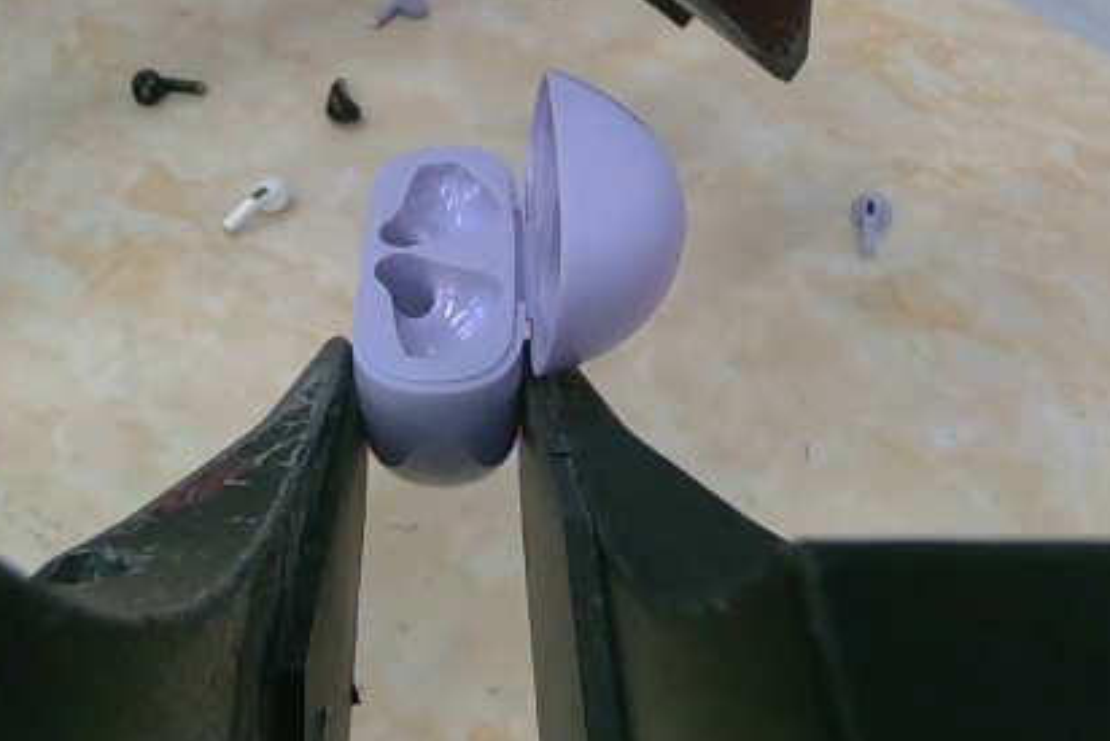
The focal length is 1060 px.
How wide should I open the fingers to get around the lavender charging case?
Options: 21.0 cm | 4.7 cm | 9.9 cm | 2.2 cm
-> 4.7 cm
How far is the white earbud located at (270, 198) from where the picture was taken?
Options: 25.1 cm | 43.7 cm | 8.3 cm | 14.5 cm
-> 43.7 cm
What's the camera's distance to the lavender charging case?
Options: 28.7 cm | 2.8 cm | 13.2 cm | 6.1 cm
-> 13.2 cm
